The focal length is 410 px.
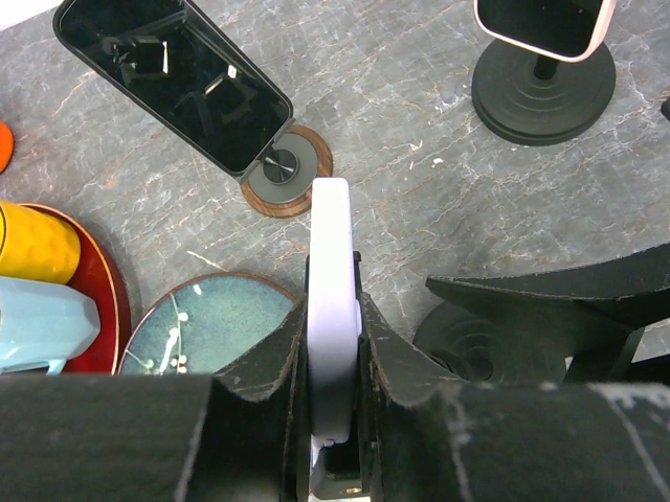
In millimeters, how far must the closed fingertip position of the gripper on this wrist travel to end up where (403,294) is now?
209

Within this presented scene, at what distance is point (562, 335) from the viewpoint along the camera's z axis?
17.7 centimetres

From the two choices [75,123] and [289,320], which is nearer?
[289,320]

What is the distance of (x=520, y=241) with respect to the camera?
335 mm

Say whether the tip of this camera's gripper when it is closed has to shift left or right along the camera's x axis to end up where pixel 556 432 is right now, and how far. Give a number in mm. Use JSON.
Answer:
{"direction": "right", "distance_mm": 18}

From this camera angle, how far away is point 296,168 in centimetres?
38.1

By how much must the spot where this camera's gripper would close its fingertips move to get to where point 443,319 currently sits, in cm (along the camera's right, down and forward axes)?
(8.4, 3.5, 17.9)

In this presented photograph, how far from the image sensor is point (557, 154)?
341 millimetres

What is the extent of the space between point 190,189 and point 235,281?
124 mm

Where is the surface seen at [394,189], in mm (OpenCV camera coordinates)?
(48, -57, 369)

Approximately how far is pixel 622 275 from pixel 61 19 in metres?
0.319

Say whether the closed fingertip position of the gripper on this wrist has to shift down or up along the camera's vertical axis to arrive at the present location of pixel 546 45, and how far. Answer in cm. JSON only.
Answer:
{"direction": "up", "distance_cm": 13.5}

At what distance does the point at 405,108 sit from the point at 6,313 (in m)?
0.371

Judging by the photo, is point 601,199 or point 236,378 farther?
point 601,199

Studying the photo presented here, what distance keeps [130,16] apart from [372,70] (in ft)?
0.712

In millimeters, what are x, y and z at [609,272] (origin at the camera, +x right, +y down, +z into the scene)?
(95, 7, 143)

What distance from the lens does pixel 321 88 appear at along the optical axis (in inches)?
15.97

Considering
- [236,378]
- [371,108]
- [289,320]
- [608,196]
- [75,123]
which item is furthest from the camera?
[75,123]

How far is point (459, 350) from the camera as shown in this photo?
0.322m

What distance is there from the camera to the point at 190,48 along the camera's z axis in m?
0.275

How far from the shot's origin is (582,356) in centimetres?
18.4

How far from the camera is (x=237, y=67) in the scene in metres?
0.291

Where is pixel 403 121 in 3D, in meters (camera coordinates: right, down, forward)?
(0.058, -0.121, 0.379)

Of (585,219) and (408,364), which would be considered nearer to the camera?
(408,364)

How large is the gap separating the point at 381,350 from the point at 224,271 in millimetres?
326

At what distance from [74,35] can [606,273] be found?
0.311 meters

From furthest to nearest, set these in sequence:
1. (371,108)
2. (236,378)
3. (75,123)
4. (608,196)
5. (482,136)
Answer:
(75,123) → (371,108) → (482,136) → (608,196) → (236,378)
